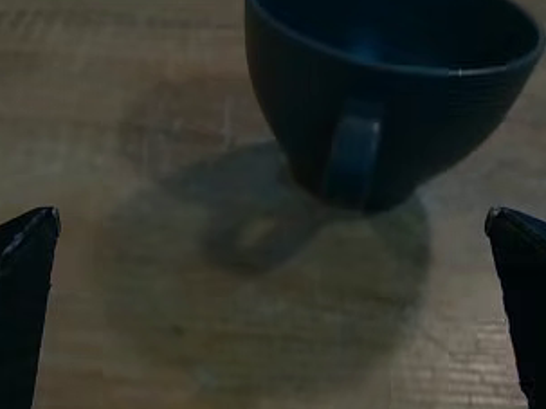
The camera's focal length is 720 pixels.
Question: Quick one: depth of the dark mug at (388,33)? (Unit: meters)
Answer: Looks like 0.286 m.

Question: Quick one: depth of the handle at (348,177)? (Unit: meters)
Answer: Looks like 0.196 m.

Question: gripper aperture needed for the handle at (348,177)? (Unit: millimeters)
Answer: Approximately 12 mm.

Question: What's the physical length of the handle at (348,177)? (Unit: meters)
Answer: Approximately 0.028 m.

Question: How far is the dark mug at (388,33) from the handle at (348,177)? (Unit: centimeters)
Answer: I'd say 11.0 cm.

